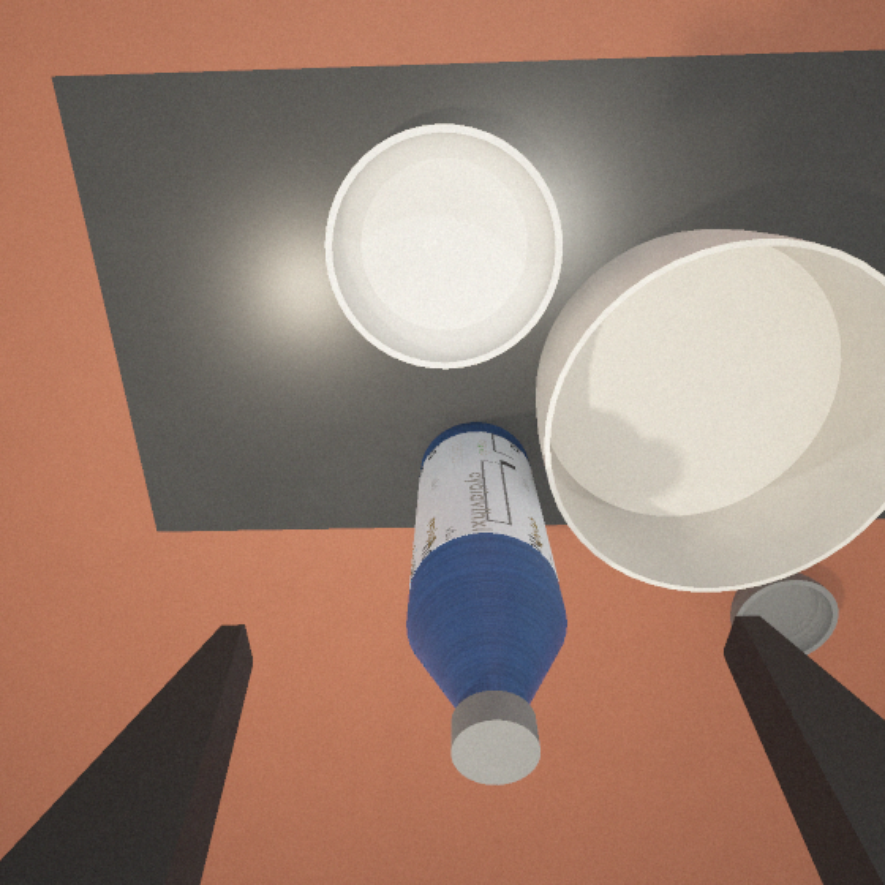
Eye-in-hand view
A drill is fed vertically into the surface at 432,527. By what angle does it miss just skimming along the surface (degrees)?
approximately 0 degrees
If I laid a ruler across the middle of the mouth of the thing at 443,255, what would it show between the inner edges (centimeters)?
approximately 11.2 cm
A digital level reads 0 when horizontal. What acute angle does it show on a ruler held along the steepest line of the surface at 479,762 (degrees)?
approximately 0 degrees
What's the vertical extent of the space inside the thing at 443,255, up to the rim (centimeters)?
approximately 2.5 cm
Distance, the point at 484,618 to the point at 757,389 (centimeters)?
approximately 23.3 cm
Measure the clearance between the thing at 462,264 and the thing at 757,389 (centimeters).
approximately 1.1 cm
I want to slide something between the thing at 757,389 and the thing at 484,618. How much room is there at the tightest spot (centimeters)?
approximately 0.9 cm
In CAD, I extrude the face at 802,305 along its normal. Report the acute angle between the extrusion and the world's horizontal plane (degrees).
approximately 90 degrees
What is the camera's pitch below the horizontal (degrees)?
approximately 66 degrees
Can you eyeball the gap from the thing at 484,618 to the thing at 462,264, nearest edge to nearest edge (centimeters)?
approximately 4.3 cm
